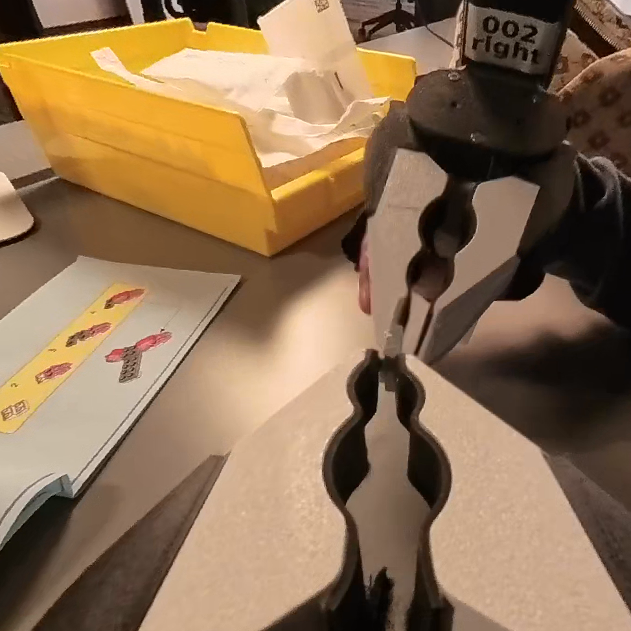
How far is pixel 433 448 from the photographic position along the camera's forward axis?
94mm

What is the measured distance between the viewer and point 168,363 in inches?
12.65

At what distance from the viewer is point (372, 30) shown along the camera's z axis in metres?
4.465

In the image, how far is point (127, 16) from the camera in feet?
17.572

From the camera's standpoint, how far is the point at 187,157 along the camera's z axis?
41.6 centimetres

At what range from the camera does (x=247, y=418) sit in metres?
0.280

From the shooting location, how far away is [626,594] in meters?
0.059

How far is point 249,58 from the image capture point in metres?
0.497
